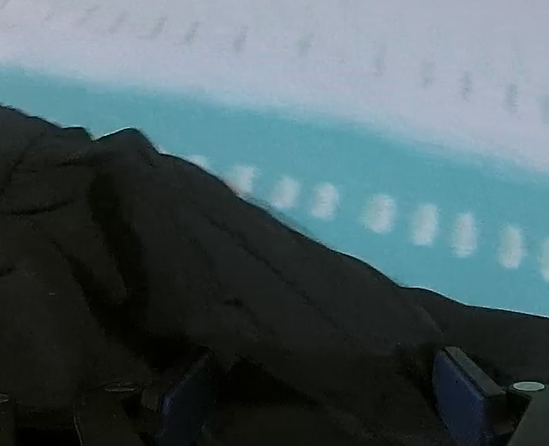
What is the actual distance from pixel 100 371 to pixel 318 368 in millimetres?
57

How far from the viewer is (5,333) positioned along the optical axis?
0.14 metres

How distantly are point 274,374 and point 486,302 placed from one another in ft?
0.32

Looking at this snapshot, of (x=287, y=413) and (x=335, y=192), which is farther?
(x=335, y=192)

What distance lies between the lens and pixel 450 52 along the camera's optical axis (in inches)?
10.20

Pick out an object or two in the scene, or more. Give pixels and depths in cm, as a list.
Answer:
- black pants [118,269]: 14.9 cm
- flowered bedspread [487,21]: 27.1 cm

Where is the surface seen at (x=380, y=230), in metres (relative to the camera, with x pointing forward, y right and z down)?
(0.213, 0.040, 0.003)

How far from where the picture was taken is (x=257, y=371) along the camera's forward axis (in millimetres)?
140

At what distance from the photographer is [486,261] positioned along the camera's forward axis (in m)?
0.21

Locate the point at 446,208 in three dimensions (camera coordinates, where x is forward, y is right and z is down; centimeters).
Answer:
(21.8, 6.7, -0.6)

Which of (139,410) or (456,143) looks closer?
(139,410)

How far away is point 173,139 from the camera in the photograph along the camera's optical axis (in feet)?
0.76

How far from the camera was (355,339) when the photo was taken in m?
0.14

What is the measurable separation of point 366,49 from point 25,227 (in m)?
0.17

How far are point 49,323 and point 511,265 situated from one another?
0.537 ft

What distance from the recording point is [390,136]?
0.768ft

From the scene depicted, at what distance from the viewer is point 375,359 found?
140 millimetres

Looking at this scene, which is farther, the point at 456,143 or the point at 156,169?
the point at 456,143
